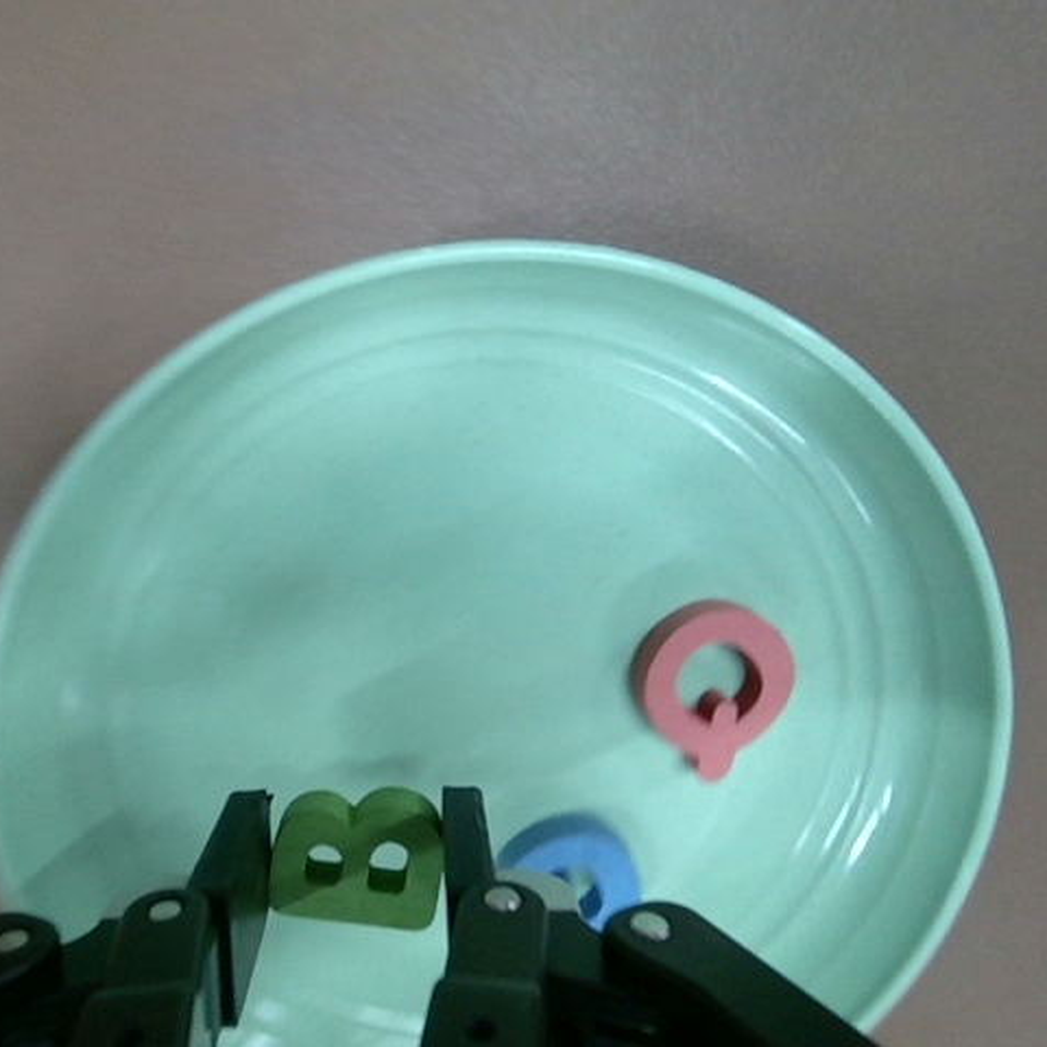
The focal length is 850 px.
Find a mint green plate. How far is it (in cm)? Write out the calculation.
Pixel: (371, 544)
Endpoints: (11, 554), (1008, 669)
Apparent size = √((1008 - 11)² + (669 - 554)²) = 1004 px
Real size ≈ 18.4 cm
Depth = focal length · real size / apparent size = 850 · 18.4 / 1004 = 15.6 cm
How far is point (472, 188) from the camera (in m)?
0.161
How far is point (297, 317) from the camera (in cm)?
14.5
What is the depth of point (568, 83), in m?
0.157
